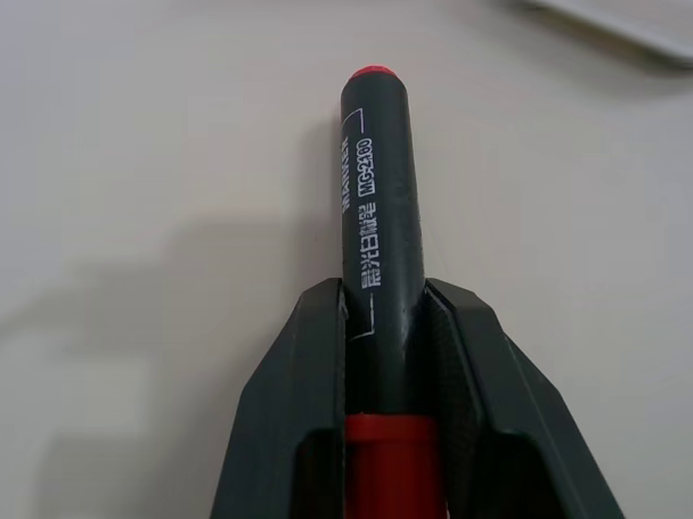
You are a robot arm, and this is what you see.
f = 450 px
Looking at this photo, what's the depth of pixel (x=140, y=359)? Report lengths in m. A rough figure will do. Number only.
0.10

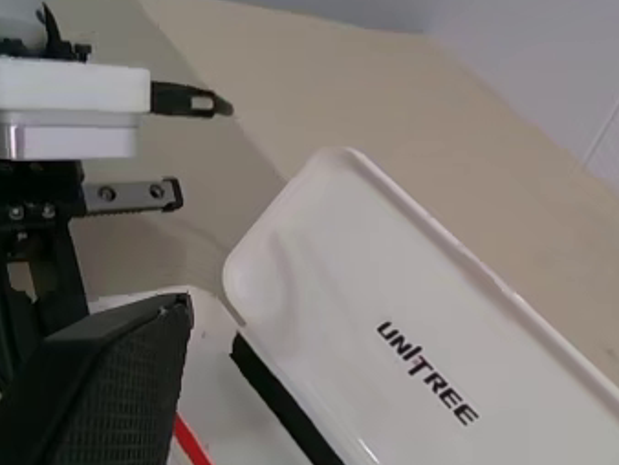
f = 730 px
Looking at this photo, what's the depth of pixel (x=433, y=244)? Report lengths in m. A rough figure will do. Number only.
0.28

